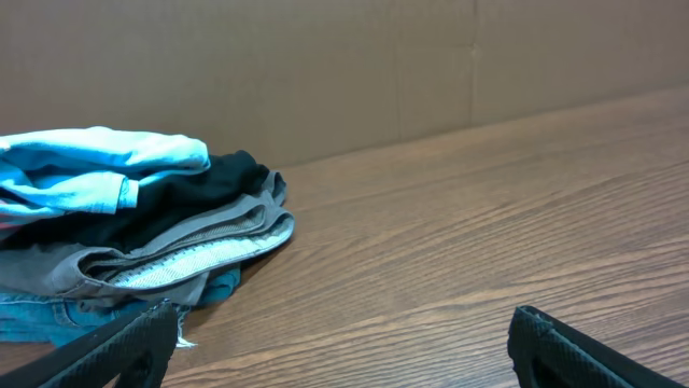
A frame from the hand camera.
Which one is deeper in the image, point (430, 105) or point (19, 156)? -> That would be point (430, 105).
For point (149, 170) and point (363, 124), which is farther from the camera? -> Point (363, 124), it's more distant.
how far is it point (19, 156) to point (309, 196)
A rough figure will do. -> It comes to 32 cm.
